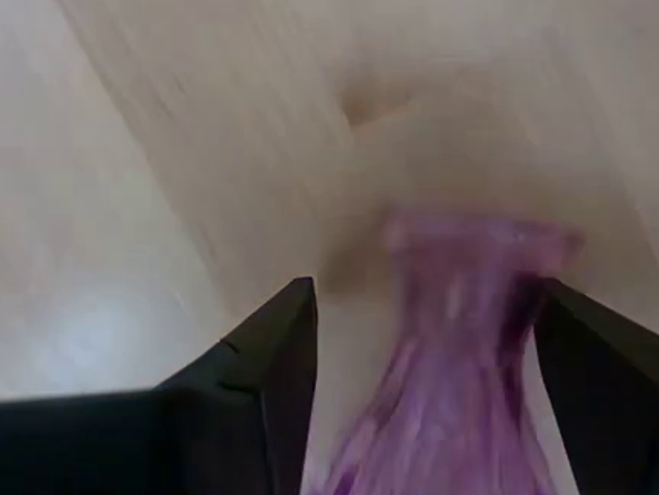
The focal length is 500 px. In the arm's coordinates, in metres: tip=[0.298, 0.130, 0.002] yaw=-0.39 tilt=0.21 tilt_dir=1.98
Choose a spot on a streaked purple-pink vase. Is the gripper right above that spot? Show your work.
Streaked purple-pink vase: at (444, 364)
Going straight down, the gripper lands at: (438, 299)
Error right in the image ≈ 0.002 m
Error up in the image ≈ -0.015 m
Image right, in the arm's axes = (cos(yaw), sin(yaw)) = (cos(-0.39), sin(-0.39)) = (0.925, -0.380)
Image up, in the arm's axes = (-sin(yaw), cos(yaw)) = (0.380, 0.925)
Move = error right × image right + error up × image up = 0.002 × (0.925, -0.380) + (-0.015) × (0.380, 0.925) = (-0.004, -0.015) m
Goal = tip + move = (0.298, 0.130) + (-0.004, -0.015) = (0.294, 0.115) m
Distance to move = √((-0.004)² + (-0.015)²) = 0.016 m
Lined up (within 0.02 m)? 0.016 < 0.02, so yes
